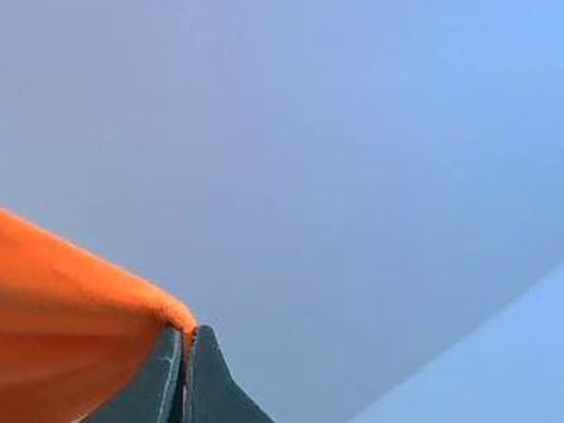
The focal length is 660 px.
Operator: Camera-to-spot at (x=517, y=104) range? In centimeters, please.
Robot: 61.9
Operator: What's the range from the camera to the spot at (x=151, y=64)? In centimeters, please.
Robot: 65.3
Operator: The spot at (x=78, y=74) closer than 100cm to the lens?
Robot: yes
